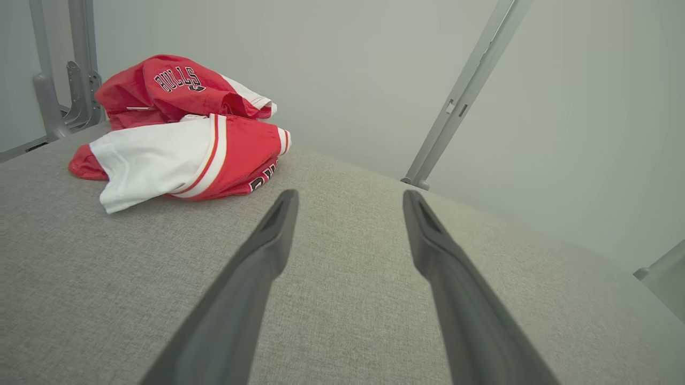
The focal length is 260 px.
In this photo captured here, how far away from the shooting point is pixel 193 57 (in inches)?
24.34

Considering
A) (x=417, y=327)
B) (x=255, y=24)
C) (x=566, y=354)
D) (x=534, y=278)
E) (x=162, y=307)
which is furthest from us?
(x=255, y=24)

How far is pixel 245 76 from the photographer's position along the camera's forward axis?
24.91 inches

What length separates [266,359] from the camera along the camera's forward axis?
18.5 cm

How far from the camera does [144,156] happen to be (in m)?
0.246

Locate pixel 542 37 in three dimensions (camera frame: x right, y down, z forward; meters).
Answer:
(0.437, -0.325, 0.552)

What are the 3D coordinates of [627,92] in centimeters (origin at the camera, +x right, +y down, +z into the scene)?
(68.3, -22.7, 59.1)

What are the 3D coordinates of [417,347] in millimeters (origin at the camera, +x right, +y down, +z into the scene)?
(66, 143, 229)

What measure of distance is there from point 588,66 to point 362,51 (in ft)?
1.699

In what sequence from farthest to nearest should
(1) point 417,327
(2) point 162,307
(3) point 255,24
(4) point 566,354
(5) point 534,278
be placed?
(3) point 255,24 > (5) point 534,278 > (4) point 566,354 > (1) point 417,327 > (2) point 162,307

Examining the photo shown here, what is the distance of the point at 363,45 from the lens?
58.0cm

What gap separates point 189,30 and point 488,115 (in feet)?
2.425

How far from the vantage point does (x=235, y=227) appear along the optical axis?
0.264m

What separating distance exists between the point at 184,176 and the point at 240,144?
7.0 centimetres

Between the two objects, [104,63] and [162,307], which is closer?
[162,307]

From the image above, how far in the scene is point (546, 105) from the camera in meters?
0.623

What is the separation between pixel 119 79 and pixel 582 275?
2.556ft

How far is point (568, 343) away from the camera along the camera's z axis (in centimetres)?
30.7

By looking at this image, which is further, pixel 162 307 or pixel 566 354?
pixel 566 354

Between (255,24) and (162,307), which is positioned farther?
(255,24)

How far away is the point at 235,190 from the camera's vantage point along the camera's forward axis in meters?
0.293

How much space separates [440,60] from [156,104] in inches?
21.86

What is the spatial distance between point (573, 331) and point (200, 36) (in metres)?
0.865
